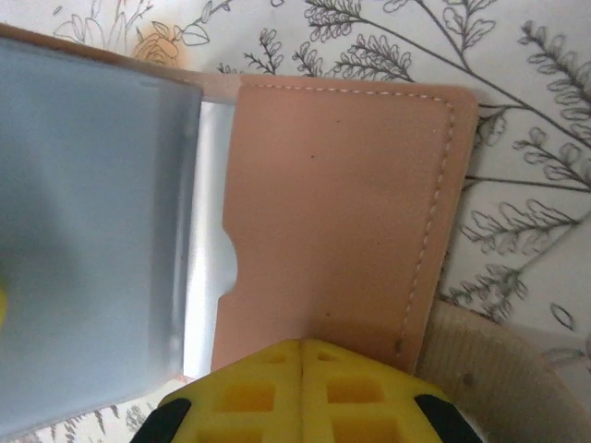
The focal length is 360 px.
Quick one: depth of the spot at (6, 160)? (Unit: mm) A rough figure will do. Reply in plain English.
Answer: 73 millimeters or so.
Let me know the depth of the card holder seen at (342, 204). (Unit: mm) A rough figure will do. Reply in plain English.
Answer: The depth is 81 millimeters.
Give me the depth of the spot at (418, 345). (Unit: mm) A rough figure will do. Reply in plain English.
Answer: Close to 76 millimeters.
